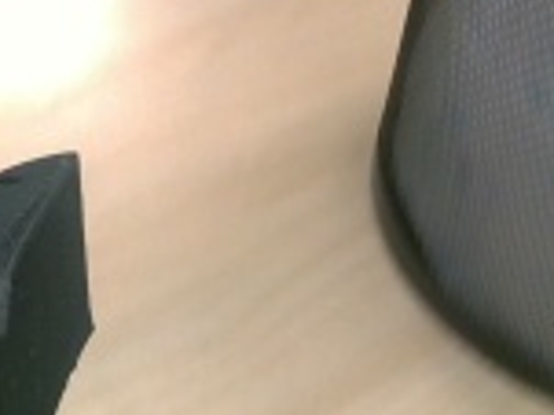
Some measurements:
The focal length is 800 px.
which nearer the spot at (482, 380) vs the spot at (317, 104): spot at (482, 380)
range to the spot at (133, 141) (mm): 321
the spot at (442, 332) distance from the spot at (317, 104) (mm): 119
